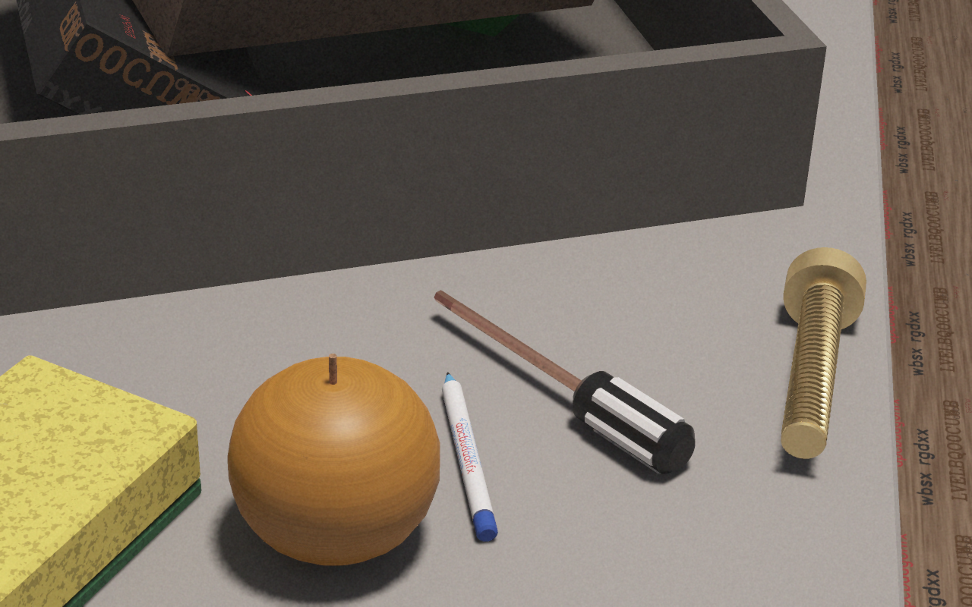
Q1. Which is closer: point (959, 287), the screwdriver seen at (604, 403)?
A1. The screwdriver seen at (604, 403).

Q2. Which is closer: the bolt seen at (820, 319), point (845, 142)?
A2. The bolt seen at (820, 319).

Q3. Which is closer: the pen seen at (469, 460), point (153, 81)?
A3. The pen seen at (469, 460).

